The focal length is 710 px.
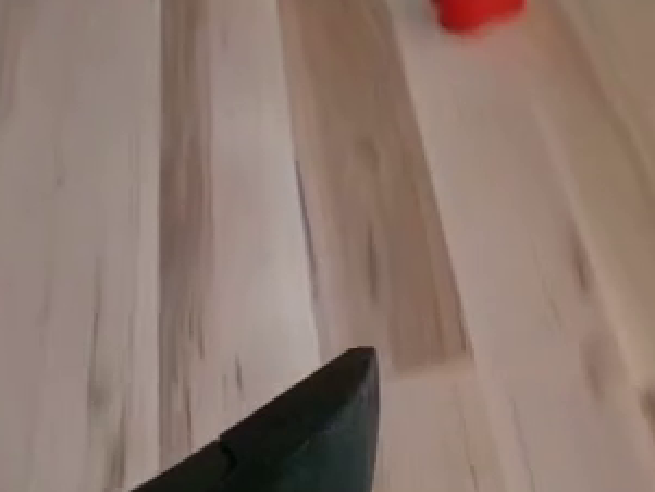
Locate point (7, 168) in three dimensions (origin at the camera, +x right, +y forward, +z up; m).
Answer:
(-0.101, 0.254, 0.025)

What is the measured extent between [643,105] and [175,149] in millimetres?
170

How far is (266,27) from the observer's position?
0.933 ft

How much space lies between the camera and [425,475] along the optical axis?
0.187 metres

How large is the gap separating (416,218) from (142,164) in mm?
93

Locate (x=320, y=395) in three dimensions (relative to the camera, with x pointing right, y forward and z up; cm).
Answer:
(0.0, 9.0, -1.8)

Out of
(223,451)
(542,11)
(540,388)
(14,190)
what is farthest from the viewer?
(542,11)

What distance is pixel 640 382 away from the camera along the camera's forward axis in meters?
0.194

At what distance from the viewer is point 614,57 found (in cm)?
26.6

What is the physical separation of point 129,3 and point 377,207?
0.137 metres

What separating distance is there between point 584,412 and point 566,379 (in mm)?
11

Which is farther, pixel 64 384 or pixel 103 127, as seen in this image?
pixel 103 127

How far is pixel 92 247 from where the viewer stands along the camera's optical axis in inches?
9.25

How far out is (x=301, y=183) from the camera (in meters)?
0.242

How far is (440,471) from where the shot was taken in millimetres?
187

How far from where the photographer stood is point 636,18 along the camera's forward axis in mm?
277

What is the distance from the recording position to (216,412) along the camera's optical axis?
202 mm

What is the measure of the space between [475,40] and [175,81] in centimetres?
11.4

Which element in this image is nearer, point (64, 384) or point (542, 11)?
point (64, 384)

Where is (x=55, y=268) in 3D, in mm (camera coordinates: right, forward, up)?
(-79, 232, -7)

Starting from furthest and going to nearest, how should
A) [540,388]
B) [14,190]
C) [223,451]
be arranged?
[14,190] > [540,388] > [223,451]

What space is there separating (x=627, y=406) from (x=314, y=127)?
141 mm
